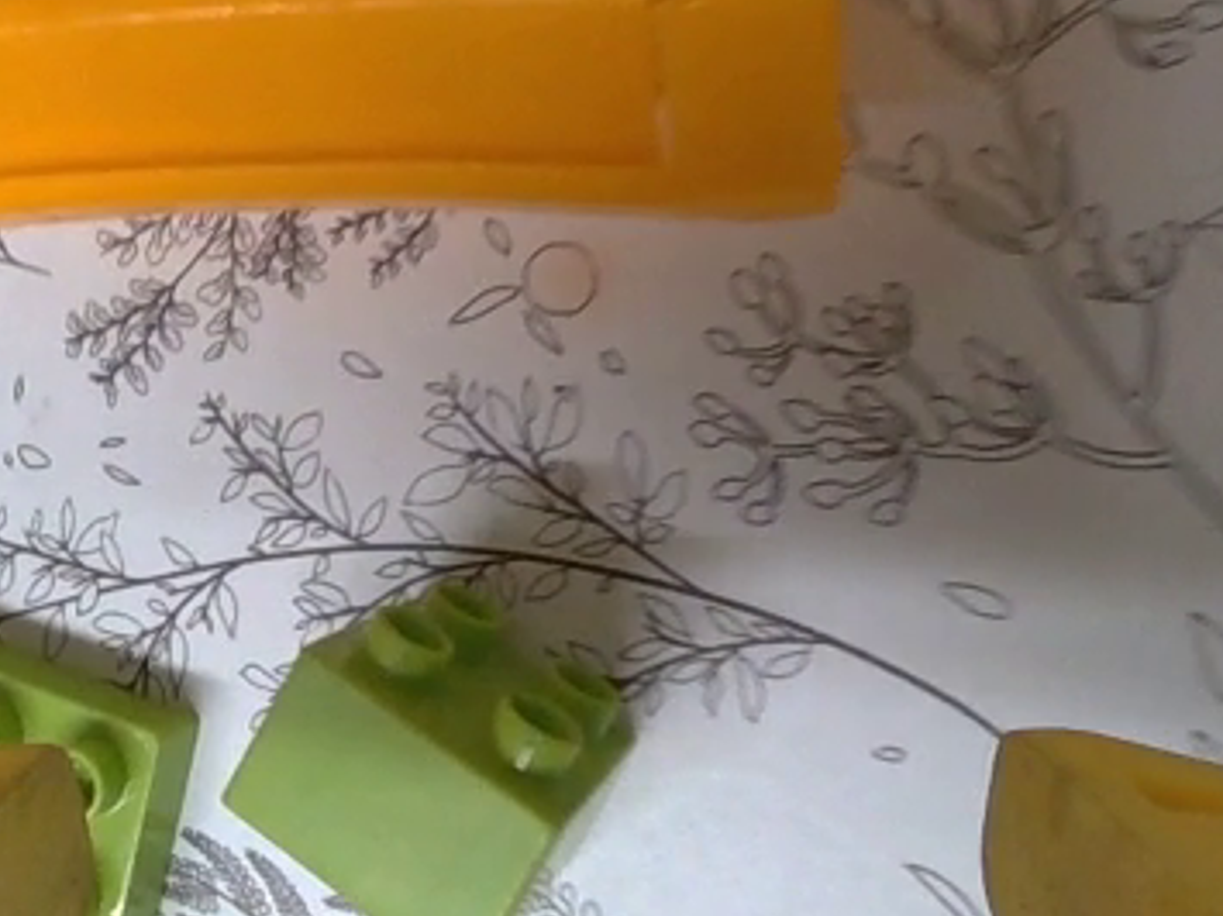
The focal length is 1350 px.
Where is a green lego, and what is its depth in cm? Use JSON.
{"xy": [422, 762], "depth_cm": 13.1}
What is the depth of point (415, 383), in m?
0.166
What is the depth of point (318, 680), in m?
0.135
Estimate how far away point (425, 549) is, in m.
0.165
